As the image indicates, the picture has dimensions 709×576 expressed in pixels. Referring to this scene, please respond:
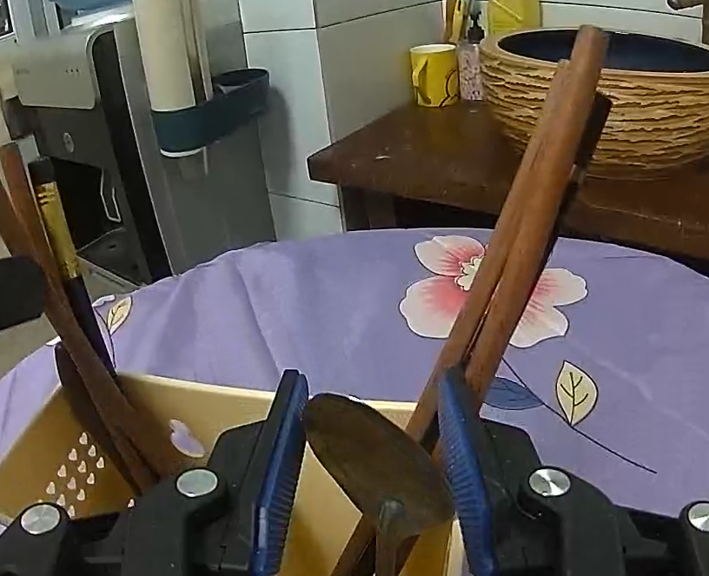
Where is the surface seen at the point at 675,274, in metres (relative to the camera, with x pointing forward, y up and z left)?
(0.416, 0.007, -0.286)

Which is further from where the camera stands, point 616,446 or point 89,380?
point 616,446

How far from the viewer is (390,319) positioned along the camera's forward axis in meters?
0.423

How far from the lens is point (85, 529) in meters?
0.072

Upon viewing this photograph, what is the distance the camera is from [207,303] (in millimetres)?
467

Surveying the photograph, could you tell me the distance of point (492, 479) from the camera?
3.26 inches

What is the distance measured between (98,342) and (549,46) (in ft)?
2.698

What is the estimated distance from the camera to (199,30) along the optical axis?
62.7cm

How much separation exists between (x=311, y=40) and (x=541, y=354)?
0.593 metres

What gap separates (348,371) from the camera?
1.261 feet

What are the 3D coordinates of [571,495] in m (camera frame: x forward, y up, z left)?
(0.075, -0.033, -0.033)

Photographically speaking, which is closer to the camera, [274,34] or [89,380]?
[89,380]

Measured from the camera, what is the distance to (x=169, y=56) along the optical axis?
24.31 inches

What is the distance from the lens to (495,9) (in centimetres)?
85.2

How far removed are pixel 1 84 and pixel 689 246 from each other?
3.614ft

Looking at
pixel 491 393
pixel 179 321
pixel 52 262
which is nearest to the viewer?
pixel 52 262

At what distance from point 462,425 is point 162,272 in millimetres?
796

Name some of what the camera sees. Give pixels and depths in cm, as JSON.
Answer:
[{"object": "dark spoon", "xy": [378, 465], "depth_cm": 11.4}]
